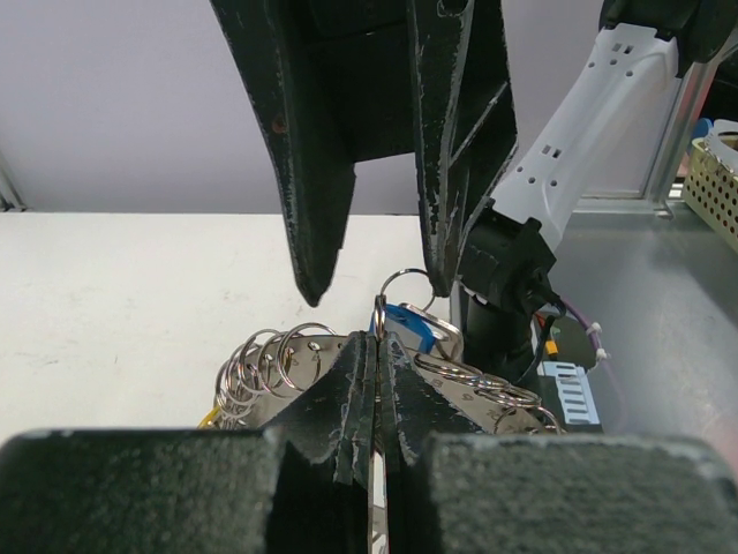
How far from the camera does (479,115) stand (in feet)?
0.548

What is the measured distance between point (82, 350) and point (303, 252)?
47.3 centimetres

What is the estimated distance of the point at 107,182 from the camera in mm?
784

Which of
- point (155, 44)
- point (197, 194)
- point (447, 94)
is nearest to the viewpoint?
point (447, 94)

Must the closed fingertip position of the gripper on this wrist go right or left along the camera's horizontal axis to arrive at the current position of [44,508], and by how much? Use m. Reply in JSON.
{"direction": "left", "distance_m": 0.023}

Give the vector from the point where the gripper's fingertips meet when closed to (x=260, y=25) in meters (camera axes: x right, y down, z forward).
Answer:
(-0.036, -0.096, 0.003)

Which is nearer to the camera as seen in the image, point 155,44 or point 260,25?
point 260,25

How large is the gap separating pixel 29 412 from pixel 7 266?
0.899 ft

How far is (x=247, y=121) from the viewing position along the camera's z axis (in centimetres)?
70.2

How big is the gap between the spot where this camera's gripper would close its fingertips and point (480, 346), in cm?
32.7

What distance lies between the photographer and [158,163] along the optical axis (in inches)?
29.81

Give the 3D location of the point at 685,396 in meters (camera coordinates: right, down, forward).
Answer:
(0.291, 0.110, 0.447)

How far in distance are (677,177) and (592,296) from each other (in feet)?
0.883

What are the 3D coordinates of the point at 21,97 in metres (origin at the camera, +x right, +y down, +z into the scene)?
(-0.493, -0.254, 0.718)

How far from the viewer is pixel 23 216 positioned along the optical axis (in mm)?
747

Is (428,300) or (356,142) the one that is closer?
(356,142)

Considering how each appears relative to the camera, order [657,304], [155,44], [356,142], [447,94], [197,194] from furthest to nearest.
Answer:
[197,194], [155,44], [657,304], [356,142], [447,94]

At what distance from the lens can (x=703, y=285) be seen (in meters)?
0.560

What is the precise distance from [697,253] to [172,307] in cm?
63.4

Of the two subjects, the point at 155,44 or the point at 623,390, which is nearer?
the point at 623,390

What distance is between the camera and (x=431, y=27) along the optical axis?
0.447ft

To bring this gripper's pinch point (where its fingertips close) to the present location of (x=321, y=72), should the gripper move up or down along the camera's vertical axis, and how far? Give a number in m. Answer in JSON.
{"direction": "up", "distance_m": 0.087}

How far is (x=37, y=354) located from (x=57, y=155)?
1.249 ft

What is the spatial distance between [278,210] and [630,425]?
563 mm

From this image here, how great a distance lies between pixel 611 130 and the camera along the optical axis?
409 mm

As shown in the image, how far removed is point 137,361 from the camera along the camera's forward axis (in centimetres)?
51.1

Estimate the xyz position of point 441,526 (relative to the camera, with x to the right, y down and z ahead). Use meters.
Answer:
(0.004, 0.015, 0.030)
